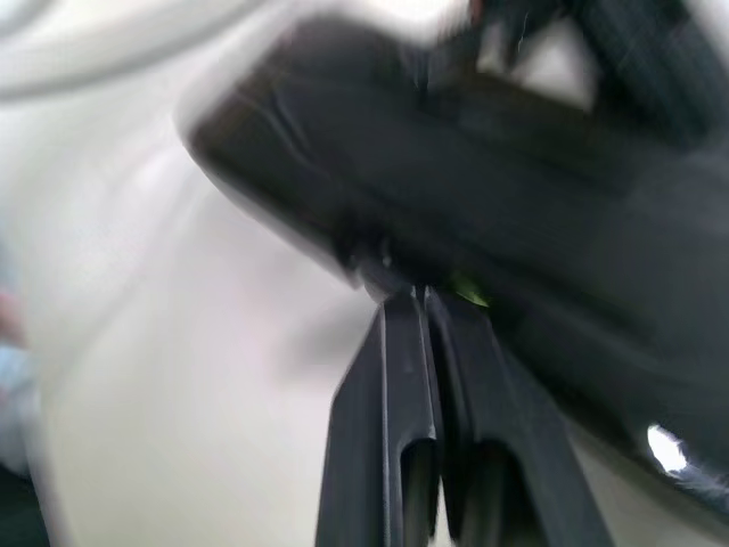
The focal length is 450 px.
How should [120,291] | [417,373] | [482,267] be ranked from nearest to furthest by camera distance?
1. [417,373]
2. [482,267]
3. [120,291]

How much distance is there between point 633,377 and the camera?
0.08 metres

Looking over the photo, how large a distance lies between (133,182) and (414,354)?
6.23 inches

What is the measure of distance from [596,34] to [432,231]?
6.3 cm

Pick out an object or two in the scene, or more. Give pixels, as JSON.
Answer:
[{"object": "black case", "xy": [456, 172]}]

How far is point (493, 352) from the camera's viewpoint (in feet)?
0.22

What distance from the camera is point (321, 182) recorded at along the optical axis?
0.355ft

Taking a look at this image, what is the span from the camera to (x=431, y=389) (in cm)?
6.4

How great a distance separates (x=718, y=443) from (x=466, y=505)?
0.145 feet

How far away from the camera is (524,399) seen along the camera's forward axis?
6.2cm

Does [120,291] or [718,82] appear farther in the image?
[120,291]

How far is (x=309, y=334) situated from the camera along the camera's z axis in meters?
0.13

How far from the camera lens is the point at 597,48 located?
0.11m

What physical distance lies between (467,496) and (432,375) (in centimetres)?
1.7

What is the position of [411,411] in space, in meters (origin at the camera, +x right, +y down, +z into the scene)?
(0.007, 0.019, 0.060)

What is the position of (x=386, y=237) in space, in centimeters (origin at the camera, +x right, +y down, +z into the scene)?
(0.6, -0.8, 10.0)

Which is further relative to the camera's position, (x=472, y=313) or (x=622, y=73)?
(x=622, y=73)

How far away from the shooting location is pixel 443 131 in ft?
0.36
